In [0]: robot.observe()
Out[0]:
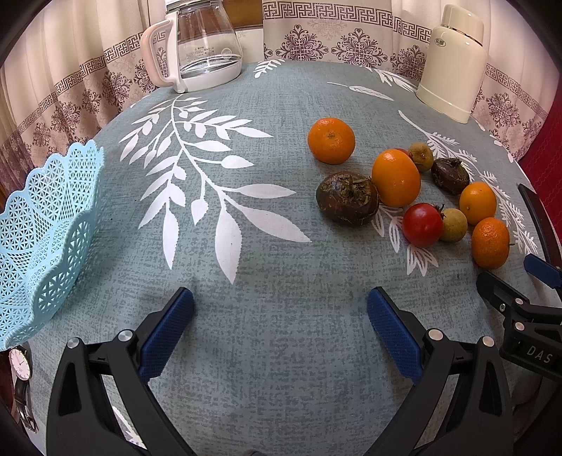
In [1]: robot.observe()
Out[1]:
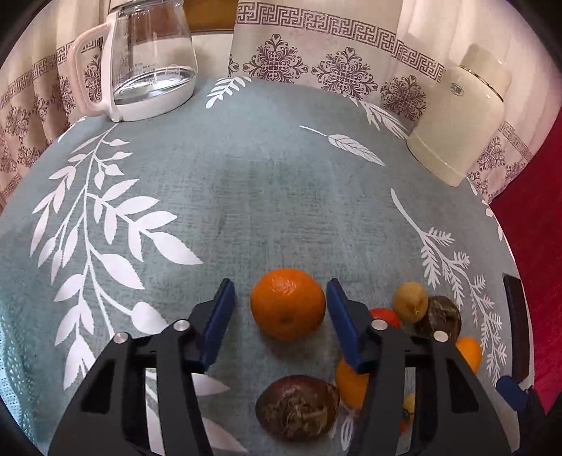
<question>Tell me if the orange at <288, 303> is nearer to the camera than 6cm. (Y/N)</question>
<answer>N.</answer>
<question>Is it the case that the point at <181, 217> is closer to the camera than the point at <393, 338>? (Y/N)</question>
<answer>N.</answer>
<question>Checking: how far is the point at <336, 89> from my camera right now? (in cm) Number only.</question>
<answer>39.6</answer>
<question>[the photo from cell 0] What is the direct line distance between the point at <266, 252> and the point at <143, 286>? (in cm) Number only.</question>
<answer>8.2</answer>
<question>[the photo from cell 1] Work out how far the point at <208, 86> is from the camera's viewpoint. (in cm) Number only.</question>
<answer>29.5</answer>
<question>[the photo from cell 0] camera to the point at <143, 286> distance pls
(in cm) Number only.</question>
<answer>11.2</answer>
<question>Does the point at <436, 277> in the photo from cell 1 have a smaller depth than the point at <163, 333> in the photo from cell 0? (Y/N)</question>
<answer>N.</answer>
